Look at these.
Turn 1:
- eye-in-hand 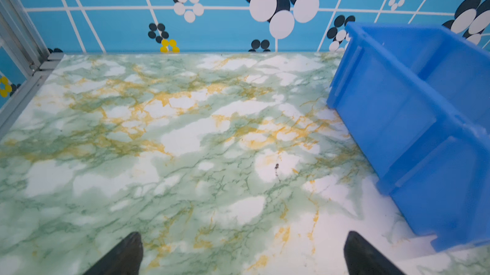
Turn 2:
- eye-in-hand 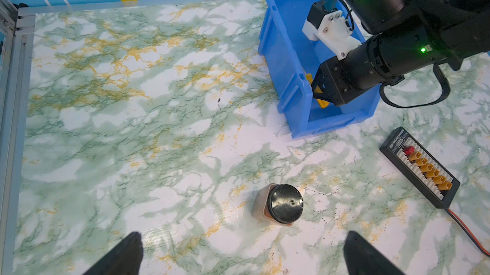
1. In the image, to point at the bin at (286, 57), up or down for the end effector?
up
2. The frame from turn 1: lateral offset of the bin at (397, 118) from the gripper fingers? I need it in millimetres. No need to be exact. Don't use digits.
one hundred sixty-nine millimetres to the right
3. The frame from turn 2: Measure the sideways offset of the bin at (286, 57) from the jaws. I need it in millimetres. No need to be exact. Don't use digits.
eighty-three millimetres to the right
